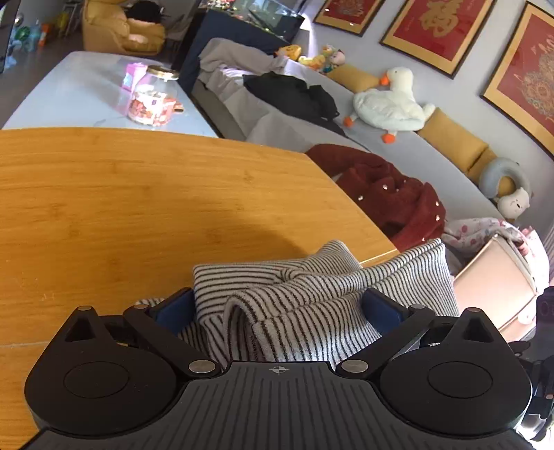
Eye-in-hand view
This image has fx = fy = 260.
Of the dark red fleece coat @ (388,194) and the bamboo table @ (139,208), the one in front from the camera's view is the bamboo table.
The grey sofa @ (398,152) has a depth from the camera of one hundred thirty-six centimetres.
The distance from the black garment @ (294,93) to the grey sofa @ (398,152) is sixty-eight centimetres.
The z-distance from the camera to the surface at (243,17) is one hundred eighty-six centimetres.
In this image, the depth of the black-and-white striped knit garment @ (312,284) is roughly fourteen centimetres.
The camera sees the surface at (489,289) at a depth of fifty-six centimetres.
